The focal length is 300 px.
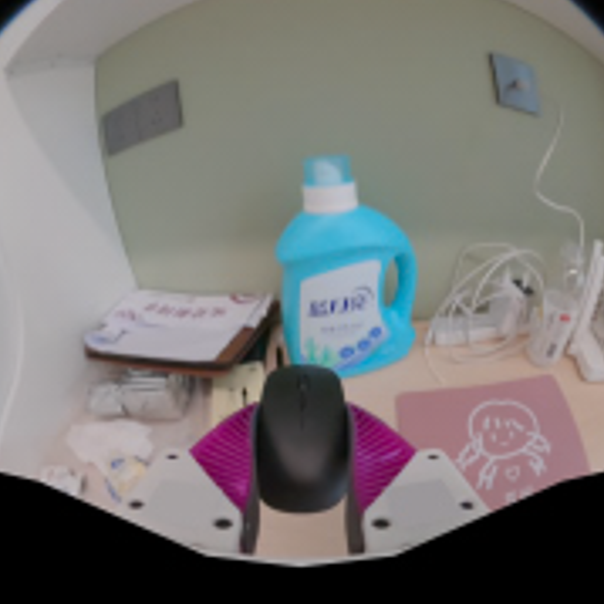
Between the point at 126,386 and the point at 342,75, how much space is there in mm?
508

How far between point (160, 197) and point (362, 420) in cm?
47.0

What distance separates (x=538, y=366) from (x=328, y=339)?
331 mm

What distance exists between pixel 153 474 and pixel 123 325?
42.6 centimetres

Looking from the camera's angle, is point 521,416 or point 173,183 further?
point 173,183

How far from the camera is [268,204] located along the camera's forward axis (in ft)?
1.381

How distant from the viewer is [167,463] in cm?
8.4

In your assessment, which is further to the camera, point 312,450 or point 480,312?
point 480,312

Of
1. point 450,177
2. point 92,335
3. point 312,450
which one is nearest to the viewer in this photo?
point 312,450

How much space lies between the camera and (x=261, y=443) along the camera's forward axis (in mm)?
114

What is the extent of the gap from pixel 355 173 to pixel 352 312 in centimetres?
19.3

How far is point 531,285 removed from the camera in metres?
0.378

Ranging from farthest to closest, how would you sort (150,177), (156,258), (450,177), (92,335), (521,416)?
(156,258), (150,177), (92,335), (450,177), (521,416)

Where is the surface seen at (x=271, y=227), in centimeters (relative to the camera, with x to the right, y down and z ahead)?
(-4.6, -11.3, 44.0)

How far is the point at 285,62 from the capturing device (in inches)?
11.87

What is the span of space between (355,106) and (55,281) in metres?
0.509

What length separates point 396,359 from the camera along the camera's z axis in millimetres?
397

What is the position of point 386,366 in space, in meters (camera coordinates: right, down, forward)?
(0.119, 0.090, 0.400)

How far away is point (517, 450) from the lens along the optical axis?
0.235 meters

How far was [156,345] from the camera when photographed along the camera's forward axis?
36.4 cm

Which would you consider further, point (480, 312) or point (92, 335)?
point (480, 312)

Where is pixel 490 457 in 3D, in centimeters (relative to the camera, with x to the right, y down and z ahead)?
(21.0, 17.3, 24.2)

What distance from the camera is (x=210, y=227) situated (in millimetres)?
453
